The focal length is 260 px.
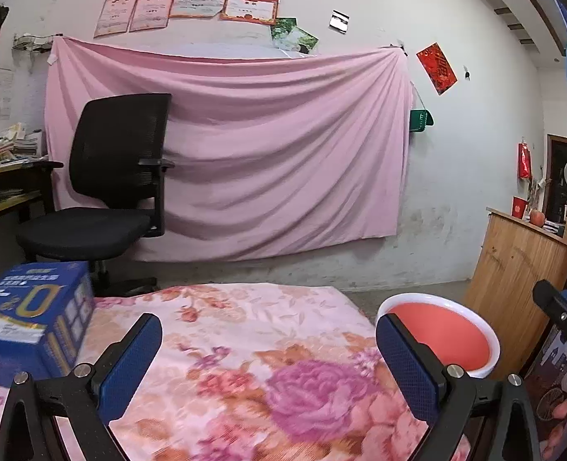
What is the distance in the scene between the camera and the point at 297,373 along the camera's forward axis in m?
0.248

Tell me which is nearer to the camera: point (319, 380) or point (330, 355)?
point (319, 380)

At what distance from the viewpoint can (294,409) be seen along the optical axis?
19.4 cm

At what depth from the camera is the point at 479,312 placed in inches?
28.13

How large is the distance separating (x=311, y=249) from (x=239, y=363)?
1.055m

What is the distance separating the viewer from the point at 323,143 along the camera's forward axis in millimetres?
1166

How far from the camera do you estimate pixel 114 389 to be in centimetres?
5.5

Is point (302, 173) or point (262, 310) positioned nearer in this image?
point (262, 310)

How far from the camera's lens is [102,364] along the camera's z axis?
0.058 metres

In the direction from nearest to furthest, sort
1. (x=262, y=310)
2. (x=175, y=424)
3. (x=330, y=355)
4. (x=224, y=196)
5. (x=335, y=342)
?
(x=175, y=424)
(x=330, y=355)
(x=335, y=342)
(x=262, y=310)
(x=224, y=196)

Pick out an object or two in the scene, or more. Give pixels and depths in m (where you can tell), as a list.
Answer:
- floral cloth [244,378]: 0.225 m
- blue box [27,324]
- black office chair [112,196]: 0.874 m
- wall [337,264]: 1.408 m

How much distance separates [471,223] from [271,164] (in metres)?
1.691

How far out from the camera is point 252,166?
3.595ft

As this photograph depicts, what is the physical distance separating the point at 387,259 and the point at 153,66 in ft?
5.406

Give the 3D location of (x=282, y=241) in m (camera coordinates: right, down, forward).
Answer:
(-0.007, 0.051, 1.218)

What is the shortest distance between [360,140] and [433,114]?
68.8 cm

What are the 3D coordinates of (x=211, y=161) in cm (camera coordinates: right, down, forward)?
(-30.3, -29.6, 102.7)

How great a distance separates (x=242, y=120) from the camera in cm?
104.2
